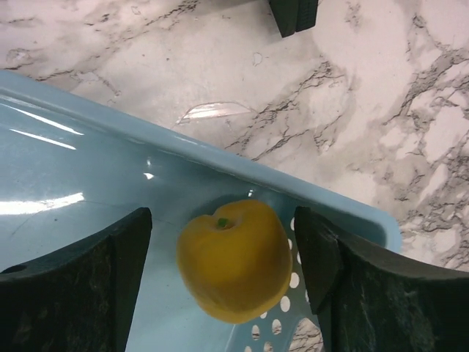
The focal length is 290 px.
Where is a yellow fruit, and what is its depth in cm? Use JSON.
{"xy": [233, 251], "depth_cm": 13.2}
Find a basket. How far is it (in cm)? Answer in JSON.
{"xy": [86, 163], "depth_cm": 14.9}
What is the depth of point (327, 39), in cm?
19.0
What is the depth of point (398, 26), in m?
0.209
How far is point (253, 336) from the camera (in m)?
0.176
